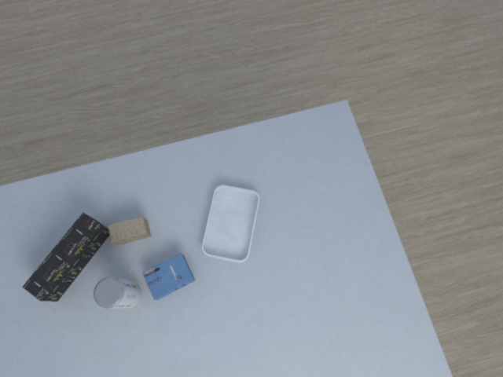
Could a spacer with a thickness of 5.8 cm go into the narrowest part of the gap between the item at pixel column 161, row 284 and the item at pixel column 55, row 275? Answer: yes
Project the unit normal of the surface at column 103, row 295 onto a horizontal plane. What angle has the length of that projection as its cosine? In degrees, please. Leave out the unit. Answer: 90
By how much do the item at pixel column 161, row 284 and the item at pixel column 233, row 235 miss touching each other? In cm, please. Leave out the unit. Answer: 4.0
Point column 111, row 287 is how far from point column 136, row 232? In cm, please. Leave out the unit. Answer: 14.3
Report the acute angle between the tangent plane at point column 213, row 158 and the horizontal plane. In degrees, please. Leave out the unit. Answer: 0
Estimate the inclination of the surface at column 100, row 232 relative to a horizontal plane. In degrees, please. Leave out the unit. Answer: 89
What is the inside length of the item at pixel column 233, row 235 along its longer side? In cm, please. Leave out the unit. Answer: 14.8
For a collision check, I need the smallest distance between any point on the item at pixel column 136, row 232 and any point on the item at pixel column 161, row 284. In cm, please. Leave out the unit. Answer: 6.6
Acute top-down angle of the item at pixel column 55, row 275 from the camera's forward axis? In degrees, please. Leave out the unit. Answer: 31
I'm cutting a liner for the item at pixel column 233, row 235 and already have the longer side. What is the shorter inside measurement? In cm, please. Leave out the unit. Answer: 9.3
